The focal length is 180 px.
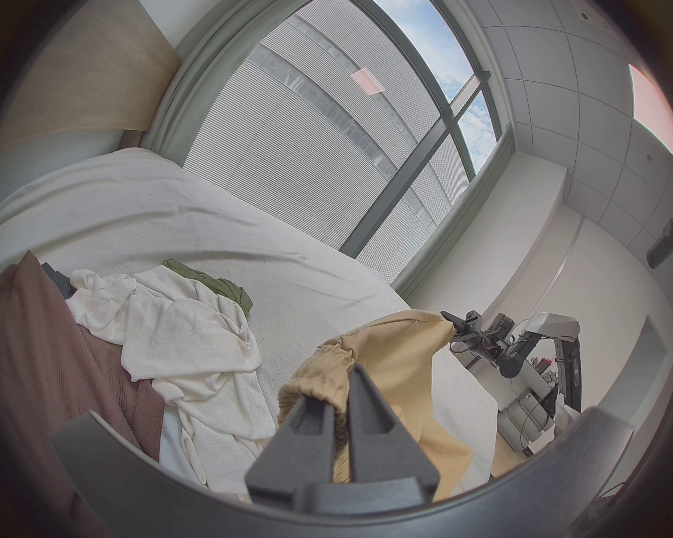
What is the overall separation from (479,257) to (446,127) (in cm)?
139.7

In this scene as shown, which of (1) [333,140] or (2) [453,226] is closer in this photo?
(1) [333,140]

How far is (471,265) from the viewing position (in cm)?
178.9

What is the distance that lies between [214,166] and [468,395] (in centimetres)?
172.0

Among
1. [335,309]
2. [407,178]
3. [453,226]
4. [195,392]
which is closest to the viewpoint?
[195,392]

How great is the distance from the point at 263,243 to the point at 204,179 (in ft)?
1.92

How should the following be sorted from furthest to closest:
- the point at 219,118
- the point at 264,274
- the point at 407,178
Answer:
1. the point at 407,178
2. the point at 219,118
3. the point at 264,274

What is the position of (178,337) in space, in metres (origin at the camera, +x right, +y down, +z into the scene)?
(-0.172, 0.075, 0.153)

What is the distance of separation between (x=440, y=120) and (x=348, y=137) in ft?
3.27

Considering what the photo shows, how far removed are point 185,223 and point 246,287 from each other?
0.818ft

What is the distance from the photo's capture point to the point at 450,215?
1.74m

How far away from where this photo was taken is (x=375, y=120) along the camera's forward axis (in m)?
1.08

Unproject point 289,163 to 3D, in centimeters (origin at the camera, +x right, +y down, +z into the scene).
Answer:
(-29.8, -66.3, 103.2)

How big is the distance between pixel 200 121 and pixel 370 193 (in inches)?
49.52

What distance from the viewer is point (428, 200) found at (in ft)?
5.26

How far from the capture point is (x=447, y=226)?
175.7cm

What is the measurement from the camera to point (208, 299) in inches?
9.28

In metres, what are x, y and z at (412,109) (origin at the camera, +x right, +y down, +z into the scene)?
(0.614, -1.293, 1.122)

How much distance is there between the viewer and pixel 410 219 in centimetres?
164.1

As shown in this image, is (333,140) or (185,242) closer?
(185,242)

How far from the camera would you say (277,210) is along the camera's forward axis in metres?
1.16

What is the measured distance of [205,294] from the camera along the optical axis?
0.24 metres

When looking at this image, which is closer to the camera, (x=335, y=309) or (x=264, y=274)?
(x=264, y=274)
